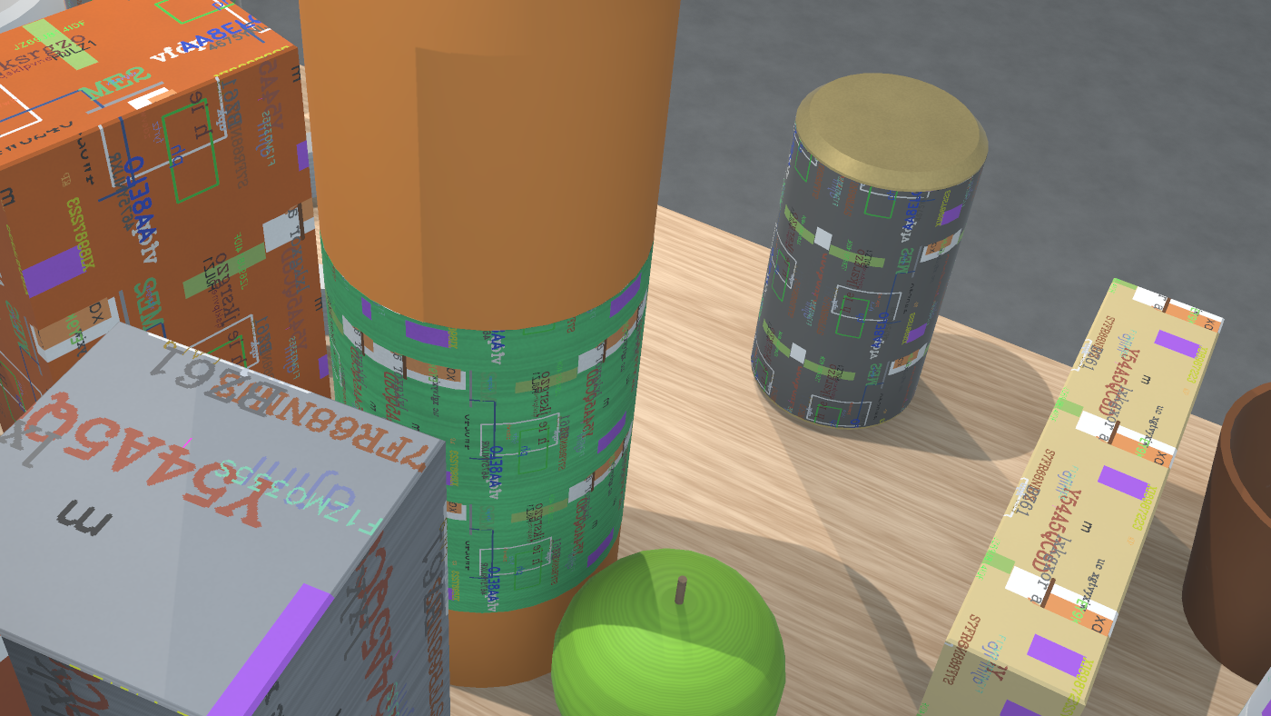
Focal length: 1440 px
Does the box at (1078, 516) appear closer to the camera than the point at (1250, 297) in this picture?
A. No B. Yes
B. Yes
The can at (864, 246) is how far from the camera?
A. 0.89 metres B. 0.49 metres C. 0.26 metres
B. 0.49 metres
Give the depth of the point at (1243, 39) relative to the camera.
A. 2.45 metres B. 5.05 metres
A. 2.45 metres
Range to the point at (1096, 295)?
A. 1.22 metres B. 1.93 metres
B. 1.93 metres
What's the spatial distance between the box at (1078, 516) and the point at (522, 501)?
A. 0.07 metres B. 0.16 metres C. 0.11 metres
B. 0.16 metres
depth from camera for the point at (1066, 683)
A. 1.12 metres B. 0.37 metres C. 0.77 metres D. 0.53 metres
B. 0.37 metres
